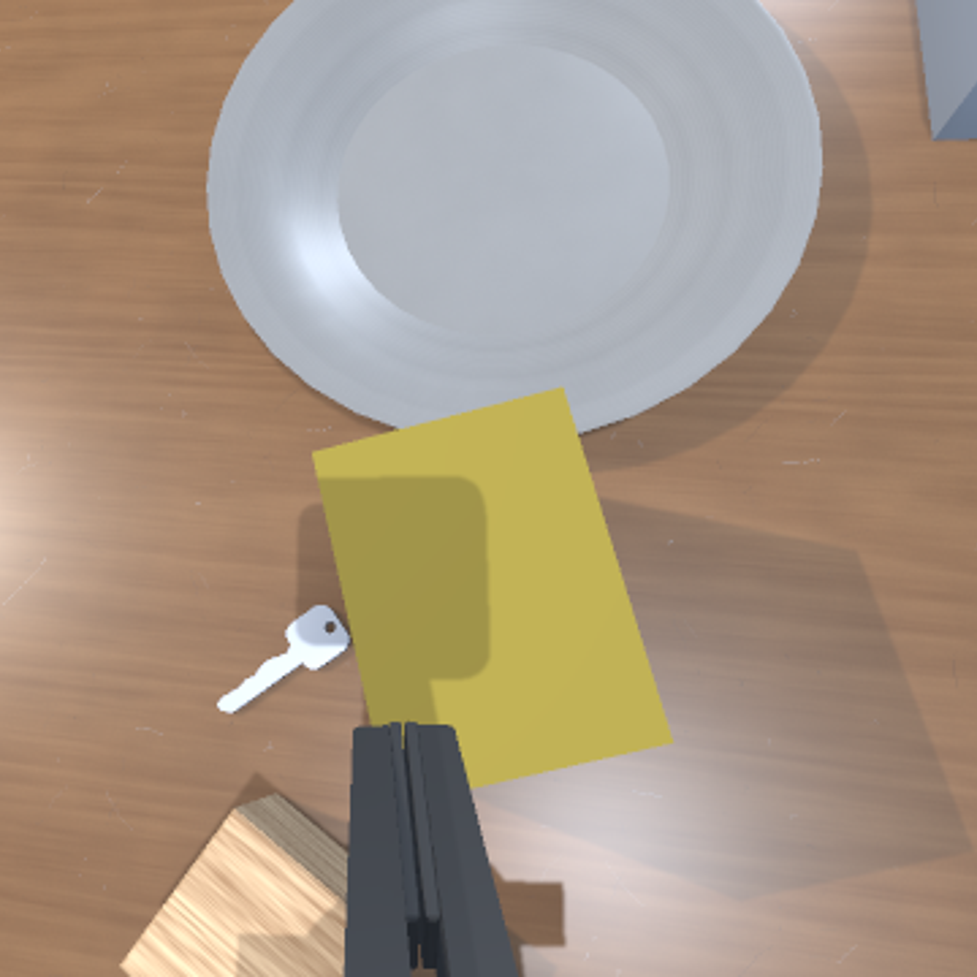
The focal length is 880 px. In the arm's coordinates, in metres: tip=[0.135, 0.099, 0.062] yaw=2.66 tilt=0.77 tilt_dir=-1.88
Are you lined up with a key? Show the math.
Key: pixel (302, 652)
Going straight down, the gripper lands at: (429, 736)
Offset right in the picture: about -0.049 m
Offset up in the picture: about 0.026 m
Picture right, in the arm's axes = (cos(yaw), sin(yaw)) = (cos(2.66), sin(2.66)) = (-0.886, 0.463)
Picture up, in the arm's axes = (-sin(yaw), cos(yaw)) = (-0.463, -0.886)
Move = offset right * picture right + offset up * picture up = -0.049 * (-0.886, 0.463) + 0.026 * (-0.463, -0.886) = (0.031, -0.046) m
Goal = tip + move = (0.135, 0.099) + (0.031, -0.046) = (0.166, 0.053) m
Distance to move = sqrt(0.031^2 + (-0.046)^2) = 0.055 m
Lined up (within 0.02 m)? 0.055 >= 0.02, so no
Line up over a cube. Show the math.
Cube: pixel (253, 902)
Going straight down, the gripper lands at: (429, 736)
Offset right in the picture: about -0.052 m
Offset up in the picture: about -0.043 m
Picture right, in the arm's axes = (cos(yaw), sin(yaw)) = (cos(2.66), sin(2.66)) = (-0.886, 0.463)
Picture up, in the arm's axes = (-sin(yaw), cos(yaw)) = (-0.463, -0.886)
Move = offset right * picture right + offset up * picture up = -0.052 * (-0.886, 0.463) + (-0.043) * (-0.463, -0.886) = (0.066, 0.014) m
Goal = tip + move = (0.135, 0.099) + (0.066, 0.014) = (0.201, 0.113) m
Distance to move = sqrt(0.066^2 + 0.014^2) = 0.067 m
Already lined up (within 0.02 m)? 0.067 >= 0.02, so no
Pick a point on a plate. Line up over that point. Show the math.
Plate: pixel (514, 196)
Going straight down, the gripper lands at: (429, 736)
Offset right in the picture: about 0.033 m
Offset up in the picture: about 0.192 m
Picture right, in the arm's axes = (cos(yaw), sin(yaw)) = (cos(2.66), sin(2.66)) = (-0.886, 0.463)
Picture up, in the arm's axes = (-sin(yaw), cos(yaw)) = (-0.463, -0.886)
Move = offset right * picture right + offset up * picture up = 0.033 * (-0.886, 0.463) + 0.192 * (-0.463, -0.886) = (-0.118, -0.155) m
Goal = tip + move = (0.135, 0.099) + (-0.118, -0.155) = (0.017, -0.056) m
Distance to move = sqrt((-0.118)^2 + (-0.155)^2) = 0.195 m
Already lined up (within 0.02 m)? 0.195 >= 0.02, so no
